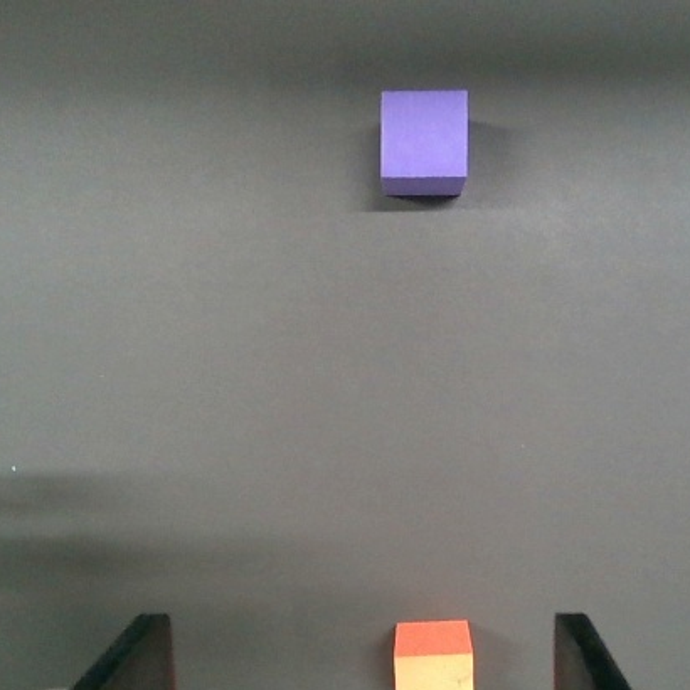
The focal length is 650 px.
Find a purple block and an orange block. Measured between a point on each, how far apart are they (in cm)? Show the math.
Purple block: pixel (426, 142), depth ≈ 46.3 cm
Orange block: pixel (436, 675), depth ≈ 50.4 cm
Gap in the image plane ≈ 39.7 cm
Depth gap = 50.4 - 46.3 = 4.1 cm
Distance = sqrt(gap in the image plane^2 + depth gap^2) = sqrt(39.7^2 + 4.1^2) = 39.9 cm
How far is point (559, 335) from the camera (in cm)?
52.9
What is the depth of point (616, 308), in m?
0.526
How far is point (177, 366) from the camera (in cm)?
54.1
